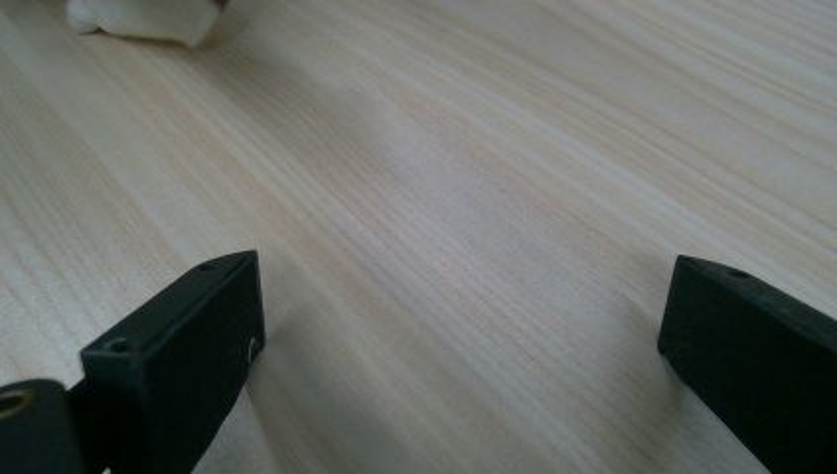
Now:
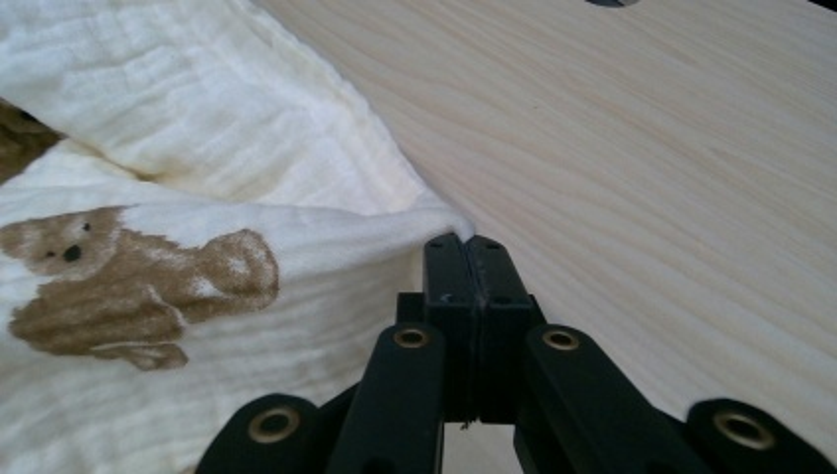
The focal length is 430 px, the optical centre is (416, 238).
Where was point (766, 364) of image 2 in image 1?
out of view
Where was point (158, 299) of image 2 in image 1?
out of view
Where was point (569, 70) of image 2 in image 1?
out of view
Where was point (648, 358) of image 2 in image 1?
out of view
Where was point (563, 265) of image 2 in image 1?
out of view
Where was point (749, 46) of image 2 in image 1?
out of view
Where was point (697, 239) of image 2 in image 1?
out of view
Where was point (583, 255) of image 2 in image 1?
out of view
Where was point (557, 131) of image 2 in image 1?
out of view
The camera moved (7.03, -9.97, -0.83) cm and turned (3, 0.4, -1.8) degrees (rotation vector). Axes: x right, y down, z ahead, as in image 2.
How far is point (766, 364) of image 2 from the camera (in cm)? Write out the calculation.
Same point in image 1: out of view, so can't triangulate
Depth ~ 15.5 cm
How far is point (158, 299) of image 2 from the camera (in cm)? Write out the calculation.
Same point in image 1: out of view, so can't triangulate
Depth ~ 10.9 cm
